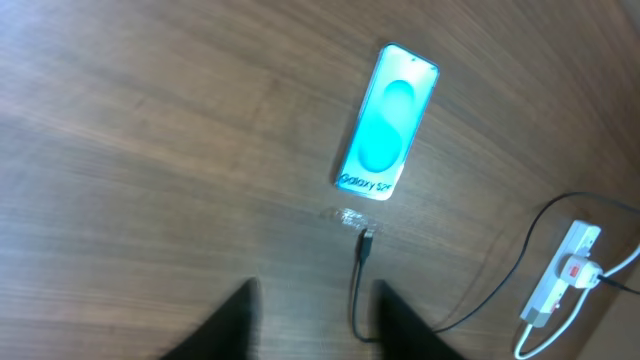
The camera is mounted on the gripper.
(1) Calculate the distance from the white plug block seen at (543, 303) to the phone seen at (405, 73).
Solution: 20.3 inches
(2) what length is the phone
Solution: 5.8 inches
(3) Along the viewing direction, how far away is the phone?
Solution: 12.2 inches
